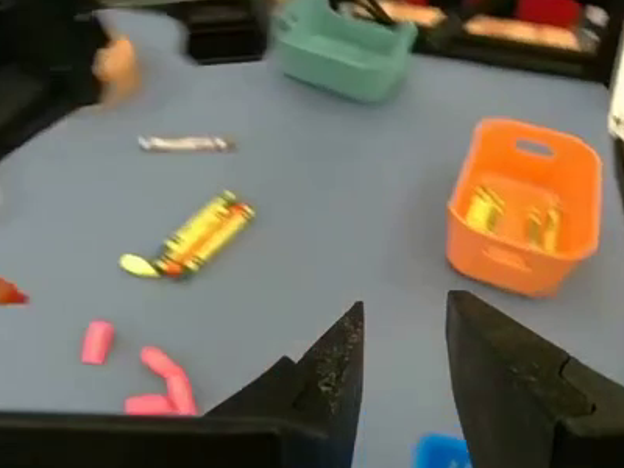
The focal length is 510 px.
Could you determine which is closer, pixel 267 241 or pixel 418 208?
pixel 267 241

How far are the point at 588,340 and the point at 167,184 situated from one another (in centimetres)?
36.9

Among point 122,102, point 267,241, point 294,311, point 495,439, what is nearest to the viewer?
point 495,439

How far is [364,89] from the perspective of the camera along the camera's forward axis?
56.1 cm

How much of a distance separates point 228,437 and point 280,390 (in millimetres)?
29

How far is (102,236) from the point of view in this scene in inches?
16.39

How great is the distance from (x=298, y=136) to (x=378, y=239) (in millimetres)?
162

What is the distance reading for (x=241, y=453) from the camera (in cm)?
3.6

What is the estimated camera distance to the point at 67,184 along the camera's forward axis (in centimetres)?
46.1

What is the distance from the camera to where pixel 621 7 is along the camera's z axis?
0.549 metres

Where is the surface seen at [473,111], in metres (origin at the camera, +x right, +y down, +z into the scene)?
(0.186, -0.141, 0.566)

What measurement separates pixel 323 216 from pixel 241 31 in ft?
0.913

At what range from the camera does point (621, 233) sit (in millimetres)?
432

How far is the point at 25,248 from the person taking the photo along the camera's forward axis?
40.5 centimetres

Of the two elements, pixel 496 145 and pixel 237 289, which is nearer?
pixel 237 289

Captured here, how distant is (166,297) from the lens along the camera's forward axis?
1.227ft

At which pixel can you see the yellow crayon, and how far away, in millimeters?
(198, 234), 411 millimeters

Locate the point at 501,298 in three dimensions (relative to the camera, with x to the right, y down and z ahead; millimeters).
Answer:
(145, 50, 378)
